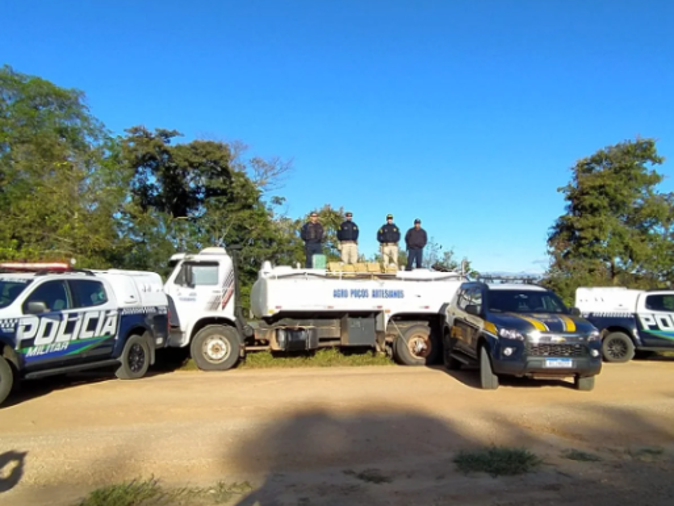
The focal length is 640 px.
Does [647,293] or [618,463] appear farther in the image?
[647,293]

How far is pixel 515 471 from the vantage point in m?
6.02

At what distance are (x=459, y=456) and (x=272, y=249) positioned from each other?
1770 cm

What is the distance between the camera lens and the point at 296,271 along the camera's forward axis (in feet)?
46.5

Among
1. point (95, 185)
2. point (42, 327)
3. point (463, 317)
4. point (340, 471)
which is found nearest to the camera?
point (340, 471)

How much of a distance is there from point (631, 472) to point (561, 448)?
0.93 m

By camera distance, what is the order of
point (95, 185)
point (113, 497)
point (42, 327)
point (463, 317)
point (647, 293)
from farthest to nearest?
point (95, 185) → point (647, 293) → point (463, 317) → point (42, 327) → point (113, 497)

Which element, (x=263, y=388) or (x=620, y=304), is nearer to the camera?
(x=263, y=388)

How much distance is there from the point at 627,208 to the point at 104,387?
2173cm

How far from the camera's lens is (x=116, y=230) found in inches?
842

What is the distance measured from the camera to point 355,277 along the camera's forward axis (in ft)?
47.7

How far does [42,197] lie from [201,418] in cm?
1760

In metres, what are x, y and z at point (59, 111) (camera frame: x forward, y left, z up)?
(39.29, 16.86, 8.64)

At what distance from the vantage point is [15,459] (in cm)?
640

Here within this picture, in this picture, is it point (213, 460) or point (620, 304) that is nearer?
point (213, 460)

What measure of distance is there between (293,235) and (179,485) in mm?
19220

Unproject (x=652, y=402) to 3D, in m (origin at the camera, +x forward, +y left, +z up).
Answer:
(9.55, -4.78, -2.27)

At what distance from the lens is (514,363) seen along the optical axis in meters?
10.0

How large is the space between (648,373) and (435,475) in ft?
29.2

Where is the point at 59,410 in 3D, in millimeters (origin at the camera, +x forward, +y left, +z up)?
(8867, 3781, -2152)

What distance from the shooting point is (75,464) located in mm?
6264

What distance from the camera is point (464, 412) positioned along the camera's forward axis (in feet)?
28.7

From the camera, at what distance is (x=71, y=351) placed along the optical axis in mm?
10264
